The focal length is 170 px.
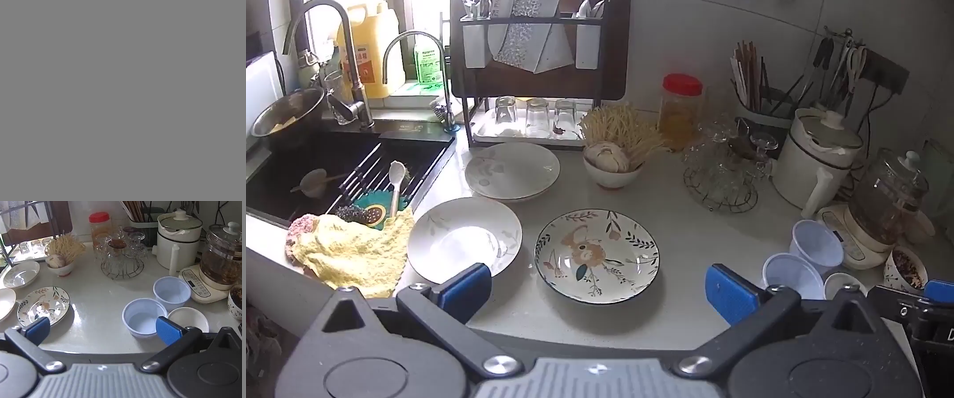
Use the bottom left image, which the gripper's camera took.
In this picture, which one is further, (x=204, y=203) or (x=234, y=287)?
(x=204, y=203)

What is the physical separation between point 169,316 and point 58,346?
309mm

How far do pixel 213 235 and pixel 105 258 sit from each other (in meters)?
0.372

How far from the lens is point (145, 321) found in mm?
473

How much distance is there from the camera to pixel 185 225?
0.491 meters

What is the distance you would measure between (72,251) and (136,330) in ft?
1.211

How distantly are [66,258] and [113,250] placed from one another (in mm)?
182

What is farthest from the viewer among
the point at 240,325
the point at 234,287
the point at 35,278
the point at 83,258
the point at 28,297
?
the point at 83,258

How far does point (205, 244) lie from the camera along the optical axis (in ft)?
1.536

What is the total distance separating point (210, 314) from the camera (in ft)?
1.532

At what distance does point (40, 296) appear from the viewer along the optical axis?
538 millimetres

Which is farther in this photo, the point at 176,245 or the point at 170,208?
the point at 170,208

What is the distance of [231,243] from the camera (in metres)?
0.373

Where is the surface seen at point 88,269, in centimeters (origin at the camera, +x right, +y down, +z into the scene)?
(-13.0, -11.9, 65.0)

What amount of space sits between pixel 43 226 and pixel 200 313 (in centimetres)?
71.2

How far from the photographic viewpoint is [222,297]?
0.469 m

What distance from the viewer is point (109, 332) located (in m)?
0.451

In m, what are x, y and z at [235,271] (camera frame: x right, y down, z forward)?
(0.359, -0.072, 0.420)

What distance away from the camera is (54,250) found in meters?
0.593

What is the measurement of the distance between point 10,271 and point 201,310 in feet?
2.602

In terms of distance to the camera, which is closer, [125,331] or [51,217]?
[125,331]

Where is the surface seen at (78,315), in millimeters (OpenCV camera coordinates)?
(-129, 51, 495)

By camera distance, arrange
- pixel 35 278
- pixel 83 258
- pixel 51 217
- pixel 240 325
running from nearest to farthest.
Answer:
pixel 240 325 < pixel 51 217 < pixel 35 278 < pixel 83 258
